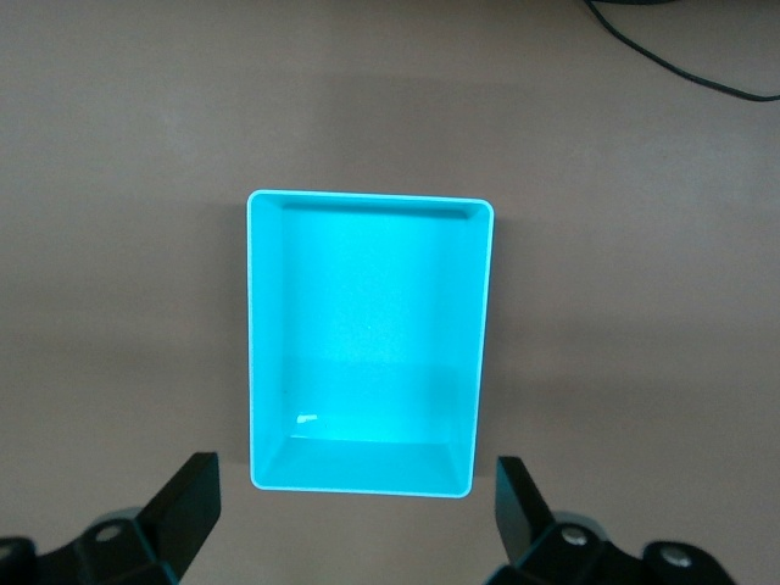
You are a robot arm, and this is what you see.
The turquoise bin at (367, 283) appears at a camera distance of 57.1 centimeters.
